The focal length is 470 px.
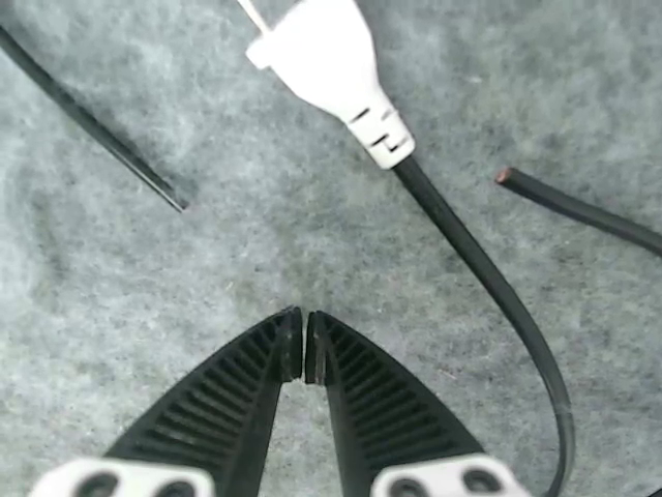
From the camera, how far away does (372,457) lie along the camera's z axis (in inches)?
3.21

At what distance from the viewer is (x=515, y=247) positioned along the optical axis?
117 millimetres

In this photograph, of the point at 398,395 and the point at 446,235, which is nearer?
the point at 398,395

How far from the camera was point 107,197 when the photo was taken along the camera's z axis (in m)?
0.113

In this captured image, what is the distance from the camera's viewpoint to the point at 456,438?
0.084 metres

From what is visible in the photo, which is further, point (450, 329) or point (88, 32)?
point (450, 329)

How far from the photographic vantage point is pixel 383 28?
3.91 inches

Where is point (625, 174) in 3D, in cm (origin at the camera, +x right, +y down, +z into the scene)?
(6.7, -1.7, 11.0)

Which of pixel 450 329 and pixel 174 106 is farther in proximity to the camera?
pixel 450 329

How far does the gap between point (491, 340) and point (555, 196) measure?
0.042m

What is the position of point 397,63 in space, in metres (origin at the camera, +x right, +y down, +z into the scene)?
(0.012, -0.040, 0.102)

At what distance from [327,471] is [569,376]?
0.076 metres

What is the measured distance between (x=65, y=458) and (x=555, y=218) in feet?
0.511

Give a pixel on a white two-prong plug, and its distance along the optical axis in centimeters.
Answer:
[321, 58], 9.1 centimeters

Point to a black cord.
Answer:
[486,280]

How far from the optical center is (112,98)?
0.105 meters

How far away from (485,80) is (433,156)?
2.0 cm

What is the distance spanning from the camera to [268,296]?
123 mm

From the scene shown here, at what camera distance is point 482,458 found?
3.11 inches
